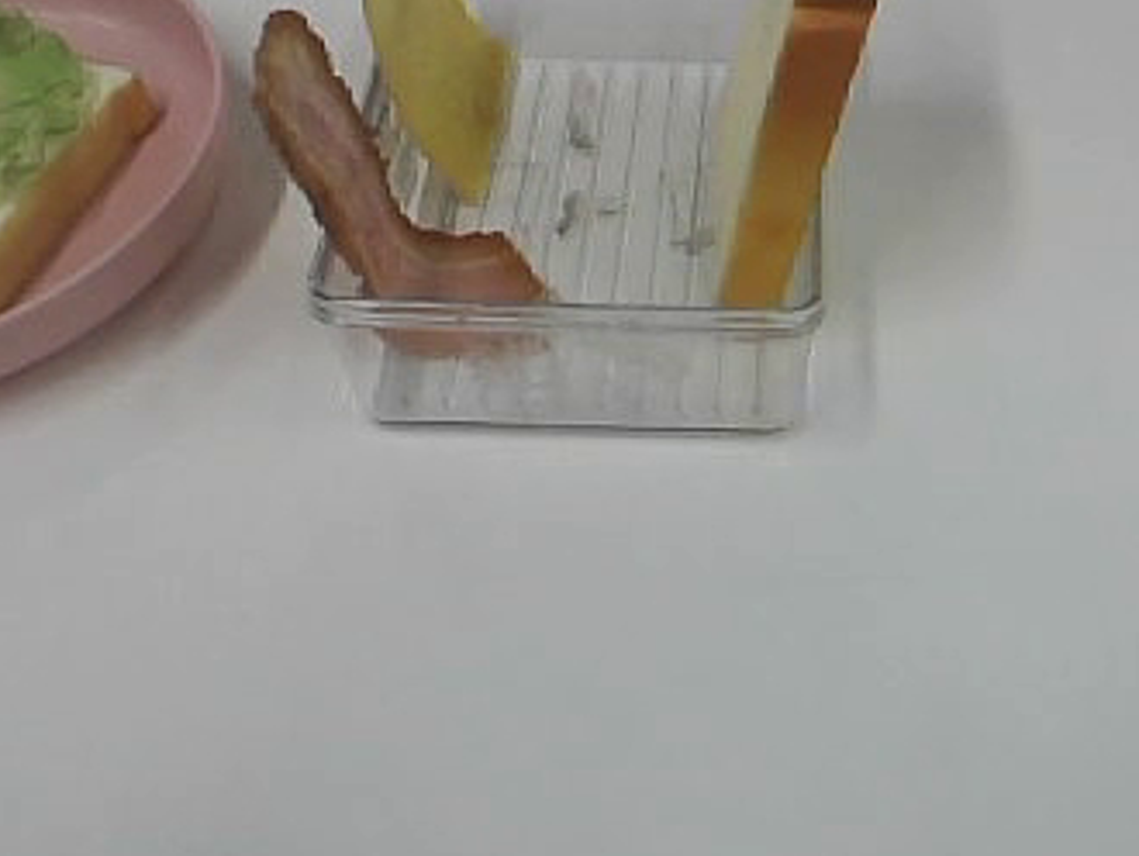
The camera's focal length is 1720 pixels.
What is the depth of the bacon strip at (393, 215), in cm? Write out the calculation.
Real size ≈ 7.9 cm
Opposite edges: (256, 66), (473, 302)
Size in the image = √((473 − 256)² + (302 − 66)²) = 321 px
Depth = focal length × real size / size in the image = 1720 × 7.9 / 321 = 42.3 cm
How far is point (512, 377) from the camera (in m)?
0.461
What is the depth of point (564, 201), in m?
0.537
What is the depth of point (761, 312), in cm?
43.8
